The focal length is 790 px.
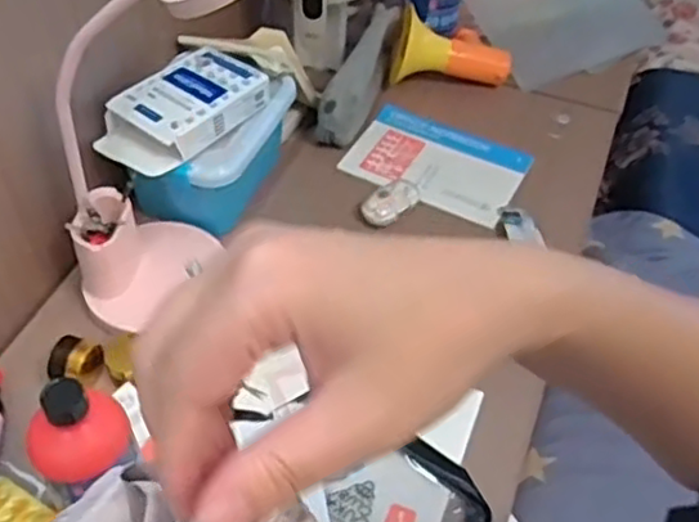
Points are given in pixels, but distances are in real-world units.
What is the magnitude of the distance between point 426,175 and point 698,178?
49.2 centimetres

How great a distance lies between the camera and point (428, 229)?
2.809 ft

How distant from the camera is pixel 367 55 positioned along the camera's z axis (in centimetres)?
96.5

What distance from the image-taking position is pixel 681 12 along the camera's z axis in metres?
1.635

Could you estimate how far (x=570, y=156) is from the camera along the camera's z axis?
96.4 centimetres

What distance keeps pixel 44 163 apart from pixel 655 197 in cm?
85.7

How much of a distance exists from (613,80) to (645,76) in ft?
1.429

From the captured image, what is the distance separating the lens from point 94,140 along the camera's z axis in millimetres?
769

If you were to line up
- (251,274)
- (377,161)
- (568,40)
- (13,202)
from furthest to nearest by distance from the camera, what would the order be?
(568,40) > (377,161) > (13,202) > (251,274)

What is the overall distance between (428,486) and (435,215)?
31.7 cm

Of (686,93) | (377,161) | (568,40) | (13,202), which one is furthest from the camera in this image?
(686,93)

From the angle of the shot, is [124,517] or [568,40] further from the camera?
[568,40]

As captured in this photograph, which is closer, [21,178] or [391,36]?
[21,178]

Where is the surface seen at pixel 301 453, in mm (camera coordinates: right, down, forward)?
(-13, 52, 211)

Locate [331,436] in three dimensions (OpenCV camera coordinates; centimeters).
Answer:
(-0.5, 4.8, 21.3)

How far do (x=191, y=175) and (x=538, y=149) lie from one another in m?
0.445

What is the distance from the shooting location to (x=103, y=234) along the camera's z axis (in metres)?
0.726

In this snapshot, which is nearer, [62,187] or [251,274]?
[251,274]

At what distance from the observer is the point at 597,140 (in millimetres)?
982

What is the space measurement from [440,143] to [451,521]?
0.481m

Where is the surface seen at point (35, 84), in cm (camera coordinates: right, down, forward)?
(-27.2, -15.3, 67.8)

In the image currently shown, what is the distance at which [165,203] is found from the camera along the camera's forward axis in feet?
2.733

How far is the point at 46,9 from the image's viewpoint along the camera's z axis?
0.661 m
